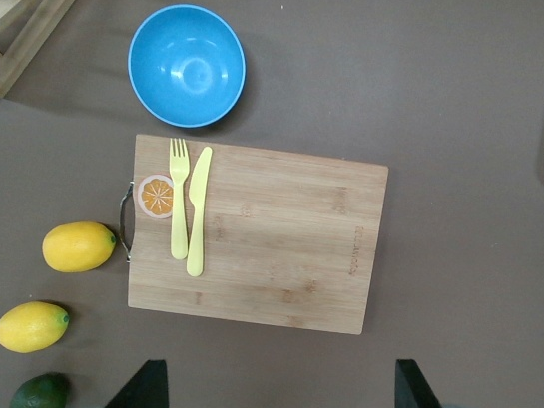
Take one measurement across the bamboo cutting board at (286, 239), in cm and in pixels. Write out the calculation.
True size ~ 32.2 cm
Opposite edges: (135, 220), (374, 250)
Apparent size = sqrt((374 - 135)**2 + (250 - 220)**2) = 241 px
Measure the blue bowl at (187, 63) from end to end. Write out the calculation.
True size ~ 13.4 cm
Opposite edges: (142, 22), (229, 109)
Apparent size = sqrt((229 - 142)**2 + (109 - 22)**2) = 123 px
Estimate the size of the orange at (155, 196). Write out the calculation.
True size ~ 5.6 cm
Opposite edges: (155, 175), (155, 217)
Apparent size = 217 - 175 = 42 px
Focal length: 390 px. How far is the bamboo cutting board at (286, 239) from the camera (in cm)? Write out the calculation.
Depth = focal length * true size / apparent size = 390 * 32.2 / 241 = 52.1 cm
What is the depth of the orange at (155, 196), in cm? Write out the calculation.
Depth = focal length * true size / apparent size = 390 * 5.6 / 42 = 52.0 cm
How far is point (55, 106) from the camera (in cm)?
50.0
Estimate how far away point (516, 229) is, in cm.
53.3
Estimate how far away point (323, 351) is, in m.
0.560
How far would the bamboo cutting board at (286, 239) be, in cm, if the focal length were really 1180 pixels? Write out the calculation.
Depth = focal length * true size / apparent size = 1180 * 32.2 / 241 = 157.7 cm
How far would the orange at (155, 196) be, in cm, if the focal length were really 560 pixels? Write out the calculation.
Depth = focal length * true size / apparent size = 560 * 5.6 / 42 = 74.7 cm
